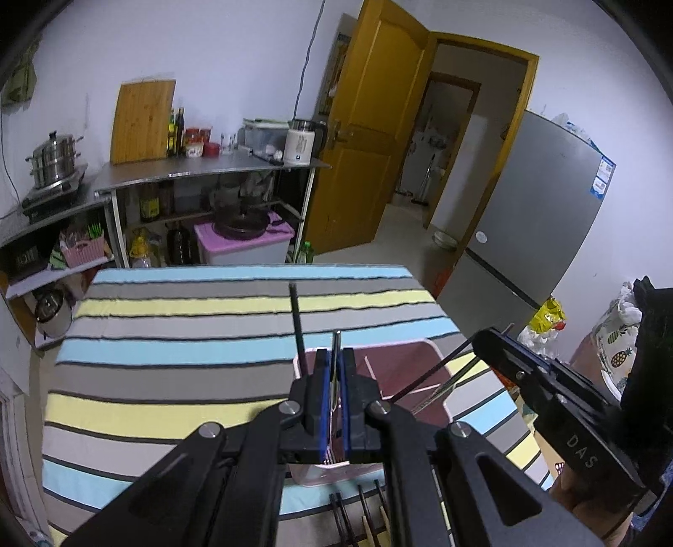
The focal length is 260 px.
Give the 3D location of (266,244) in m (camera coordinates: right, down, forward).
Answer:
(-0.358, -0.242, 1.357)

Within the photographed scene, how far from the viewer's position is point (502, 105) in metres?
1.745

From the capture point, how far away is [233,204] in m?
1.345

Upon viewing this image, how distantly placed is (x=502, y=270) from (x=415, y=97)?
141.8 centimetres

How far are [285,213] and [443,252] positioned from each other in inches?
71.58

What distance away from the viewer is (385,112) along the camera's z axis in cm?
141.7

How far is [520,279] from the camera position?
0.947 metres

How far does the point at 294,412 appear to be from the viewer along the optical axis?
0.248ft

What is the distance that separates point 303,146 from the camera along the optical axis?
1.137 m

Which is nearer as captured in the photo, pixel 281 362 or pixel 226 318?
pixel 281 362

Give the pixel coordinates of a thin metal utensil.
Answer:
(336, 348)

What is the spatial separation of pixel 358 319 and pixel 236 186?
1.285 m

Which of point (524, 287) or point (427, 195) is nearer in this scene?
point (524, 287)

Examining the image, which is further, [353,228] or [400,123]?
[353,228]

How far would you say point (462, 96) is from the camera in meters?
2.218

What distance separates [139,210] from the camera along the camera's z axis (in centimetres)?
100.7

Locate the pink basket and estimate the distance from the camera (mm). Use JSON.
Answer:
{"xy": [409, 351], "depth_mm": 256}

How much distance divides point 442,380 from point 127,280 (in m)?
0.549

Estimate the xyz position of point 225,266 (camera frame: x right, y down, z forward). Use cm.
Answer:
(-22.3, -4.6, 50.4)

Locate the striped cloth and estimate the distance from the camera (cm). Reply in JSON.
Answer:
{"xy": [190, 337], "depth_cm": 33.5}
